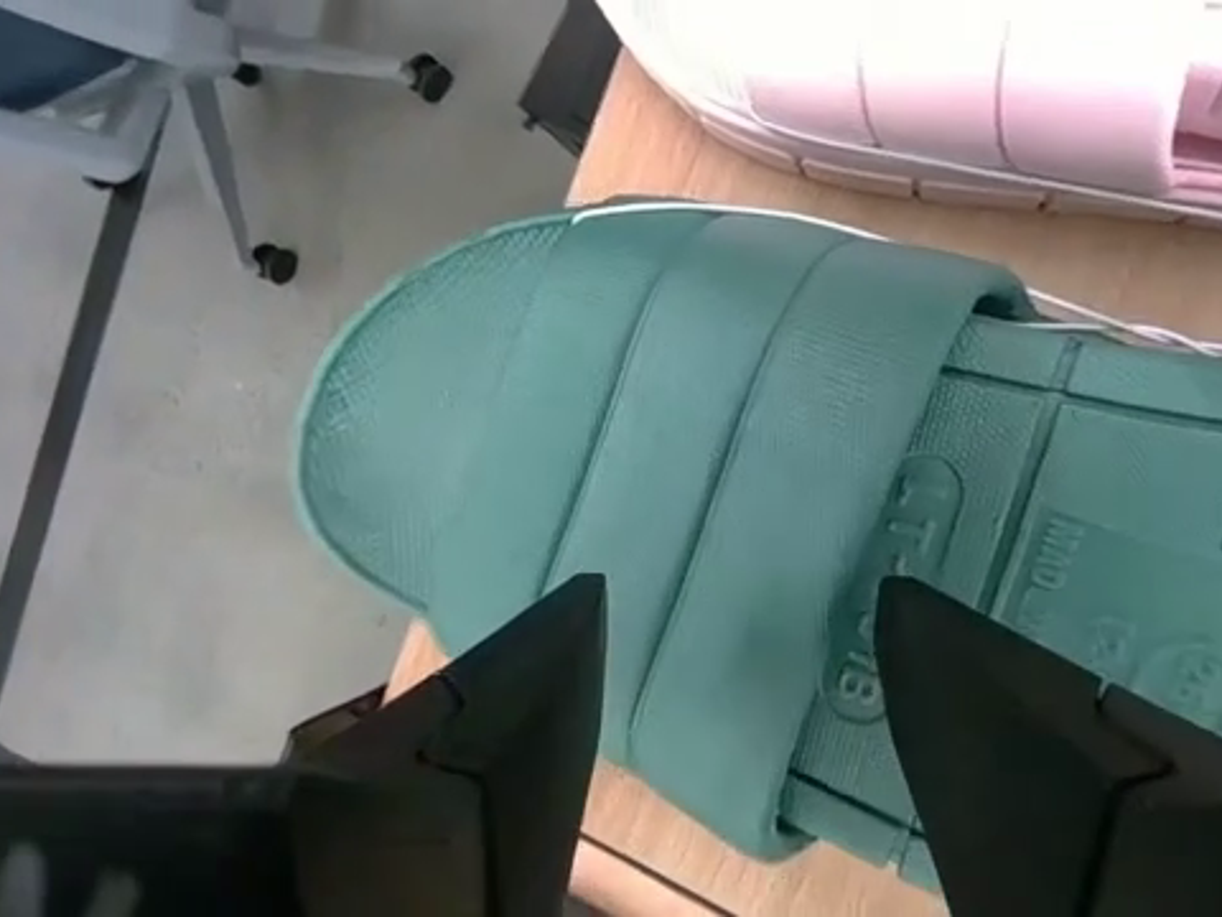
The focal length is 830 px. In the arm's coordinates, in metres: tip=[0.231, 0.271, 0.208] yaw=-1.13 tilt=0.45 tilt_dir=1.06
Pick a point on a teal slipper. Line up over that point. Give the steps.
Teal slipper: pixel (691, 436)
Where the gripper would land: (772, 590)
Gap right in the image ≈ -0.014 m
Gap up in the image ≈ 0.024 m
Image right, in the arm's axes = (cos(yaw), sin(yaw)) = (cos(-1.13), sin(-1.13)) = (0.427, -0.904)
Image up, in the arm's axes = (-sin(yaw), cos(yaw)) = (0.904, 0.427)
Move = gap right × image right + gap up × image up = -0.014 × (0.427, -0.904) + 0.024 × (0.904, 0.427) = (0.016, 0.023) m
New position = tip + move = (0.231, 0.271) + (0.016, 0.023) = (0.247, 0.294) m
Length of the move = √(0.016² + 0.023²) = 0.028 m
Already lined up (within 0.02 m)? 0.028 ≥ 0.02, so no
